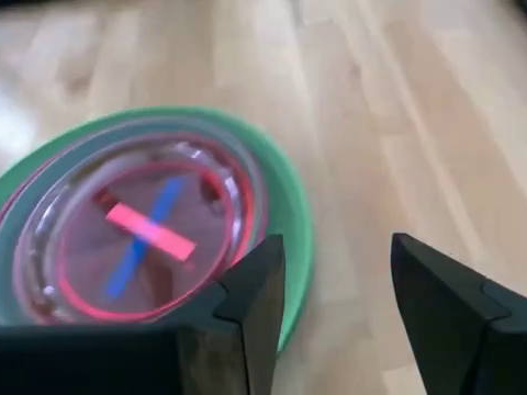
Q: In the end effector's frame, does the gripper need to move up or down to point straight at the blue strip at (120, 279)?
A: You'd move down.
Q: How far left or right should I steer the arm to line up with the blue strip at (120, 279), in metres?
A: It's 0.125 metres left.
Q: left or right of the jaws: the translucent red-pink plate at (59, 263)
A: Left.
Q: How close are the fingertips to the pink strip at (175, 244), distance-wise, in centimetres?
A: 15.8 centimetres away.
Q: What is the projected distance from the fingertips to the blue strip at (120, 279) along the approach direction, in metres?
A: Roughly 0.097 metres.
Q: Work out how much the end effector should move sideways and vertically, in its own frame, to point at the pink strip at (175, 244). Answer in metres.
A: It's 0.093 metres left and 0.057 metres down.
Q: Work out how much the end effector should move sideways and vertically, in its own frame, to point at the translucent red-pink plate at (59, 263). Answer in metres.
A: Shift 0.166 metres left and 0.066 metres down.
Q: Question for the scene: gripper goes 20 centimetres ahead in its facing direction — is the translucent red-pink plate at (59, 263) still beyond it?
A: no
